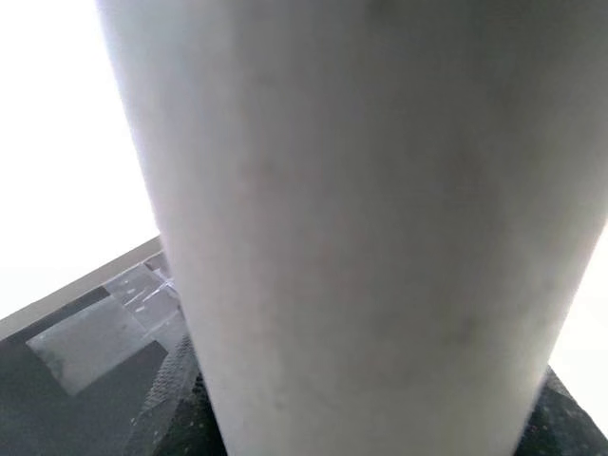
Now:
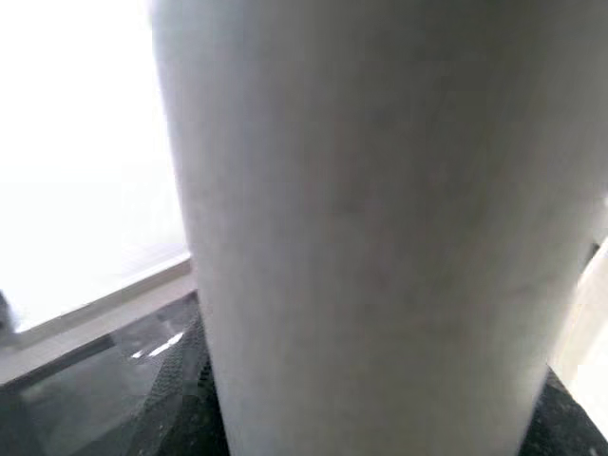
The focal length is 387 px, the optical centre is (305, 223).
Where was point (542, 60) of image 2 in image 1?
out of view
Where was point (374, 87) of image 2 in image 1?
out of view
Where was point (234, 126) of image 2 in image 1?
out of view
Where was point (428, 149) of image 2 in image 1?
out of view
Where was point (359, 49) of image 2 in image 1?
out of view
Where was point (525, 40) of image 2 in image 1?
out of view
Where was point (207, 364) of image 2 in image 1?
on the gripper
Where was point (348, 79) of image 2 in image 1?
out of view
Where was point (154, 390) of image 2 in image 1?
on the gripper
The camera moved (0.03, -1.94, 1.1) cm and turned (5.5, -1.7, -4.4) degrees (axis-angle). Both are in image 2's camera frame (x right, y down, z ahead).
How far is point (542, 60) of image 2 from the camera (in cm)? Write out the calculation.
Match in image 1: out of view, so can't triangulate
Estimated depth ~ 3.9 cm
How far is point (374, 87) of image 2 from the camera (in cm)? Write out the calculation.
Match in image 1: out of view, so can't triangulate
Estimated depth ~ 3.9 cm
